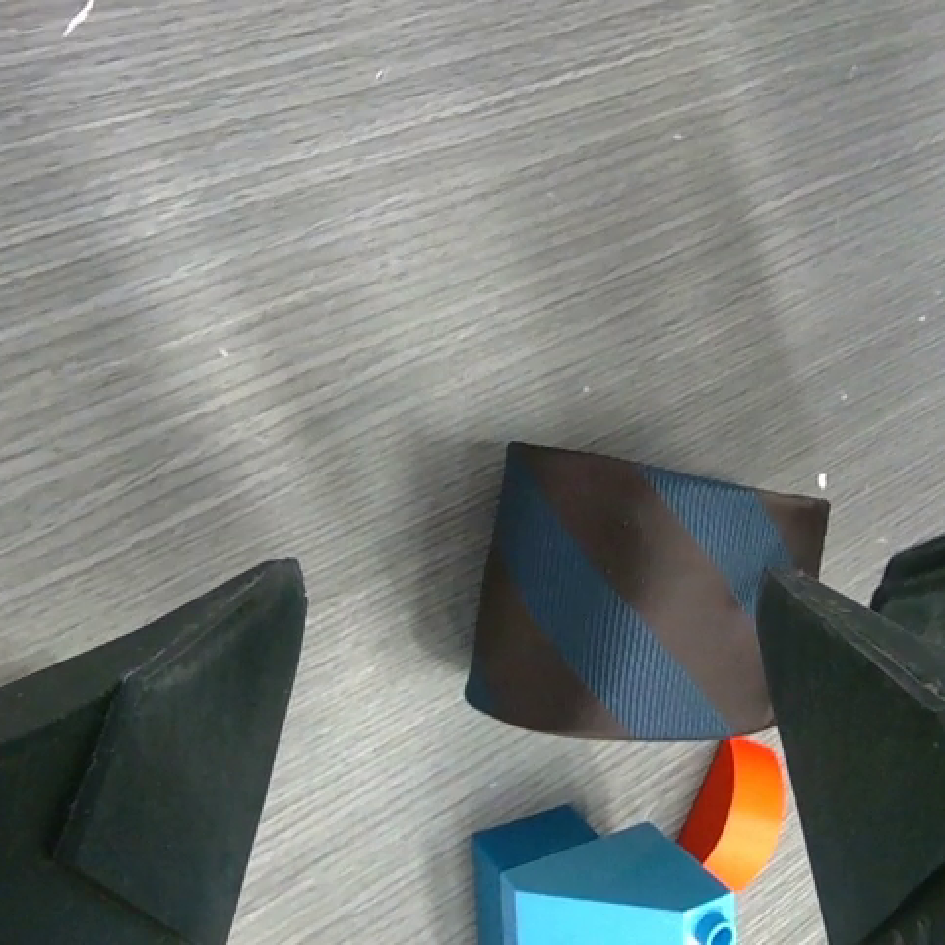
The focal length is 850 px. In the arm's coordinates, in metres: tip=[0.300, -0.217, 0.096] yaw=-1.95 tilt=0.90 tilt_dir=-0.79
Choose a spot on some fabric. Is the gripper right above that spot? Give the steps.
Fabric: at (636, 550)
Going straight down, the gripper lands at: (388, 526)
Error right in the image ≈ 0.039 m
Error up in the image ≈ -0.002 m
Image right, in the arm's axes = (cos(yaw), sin(yaw)) = (cos(-1.95), sin(-1.95)) = (-0.370, -0.929)
Image up, in the arm's axes = (-sin(yaw), cos(yaw)) = (0.929, -0.370)
Move = error right × image right + error up × image up = 0.039 × (-0.370, -0.929) + (-0.002) × (0.929, -0.370) = (-0.016, -0.035) m
Target = tip + move = (0.300, -0.217) + (-0.016, -0.035) = (0.284, -0.252) m
Length of the move = √((-0.016)² + (-0.035)²) = 0.038 m
Lined up (within 0.02 m)? 0.038 ≥ 0.02, so no
